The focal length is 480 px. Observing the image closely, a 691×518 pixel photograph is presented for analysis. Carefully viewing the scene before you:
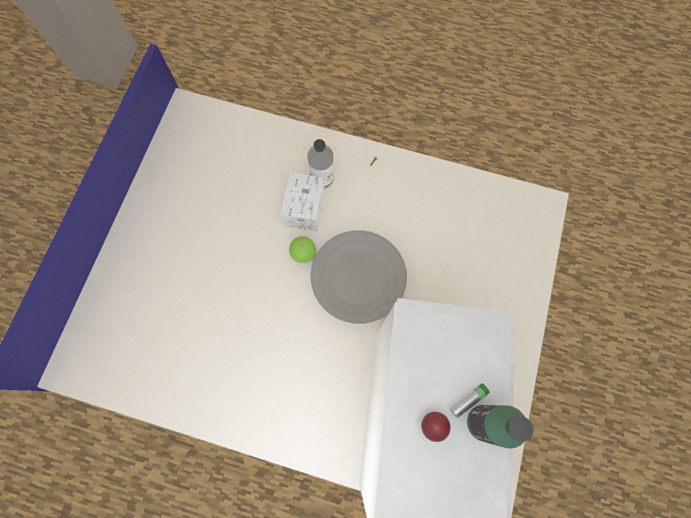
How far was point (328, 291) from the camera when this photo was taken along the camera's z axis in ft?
4.214

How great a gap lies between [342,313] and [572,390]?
42.78 inches

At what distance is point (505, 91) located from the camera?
2187 mm

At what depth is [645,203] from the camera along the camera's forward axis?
203.9 centimetres

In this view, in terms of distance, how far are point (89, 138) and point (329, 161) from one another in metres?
1.392

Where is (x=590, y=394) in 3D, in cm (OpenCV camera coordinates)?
(92.2, 51.2, 181.3)

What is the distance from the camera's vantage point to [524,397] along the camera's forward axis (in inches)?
48.07

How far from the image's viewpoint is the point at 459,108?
2.160m

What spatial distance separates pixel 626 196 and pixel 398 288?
1349 mm

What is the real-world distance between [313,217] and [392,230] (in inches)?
9.18

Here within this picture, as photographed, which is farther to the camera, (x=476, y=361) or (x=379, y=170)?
(x=379, y=170)

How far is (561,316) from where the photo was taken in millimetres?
1897

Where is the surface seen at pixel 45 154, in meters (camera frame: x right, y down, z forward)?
(-1.292, -0.452, 2.072)

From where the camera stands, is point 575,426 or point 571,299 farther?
point 571,299

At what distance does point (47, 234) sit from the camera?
6.460 ft

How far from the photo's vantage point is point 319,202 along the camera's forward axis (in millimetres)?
1268

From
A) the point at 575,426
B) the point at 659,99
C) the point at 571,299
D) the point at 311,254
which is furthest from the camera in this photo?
the point at 659,99

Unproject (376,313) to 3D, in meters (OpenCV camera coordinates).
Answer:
(0.080, 0.143, 1.260)

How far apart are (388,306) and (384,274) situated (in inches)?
3.62

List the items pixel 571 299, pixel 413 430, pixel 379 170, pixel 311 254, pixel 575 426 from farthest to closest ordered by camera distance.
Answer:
pixel 571 299
pixel 575 426
pixel 379 170
pixel 311 254
pixel 413 430

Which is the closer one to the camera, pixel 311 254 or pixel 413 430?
pixel 413 430

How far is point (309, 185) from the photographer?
1.282 m

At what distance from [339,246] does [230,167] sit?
15.68 inches
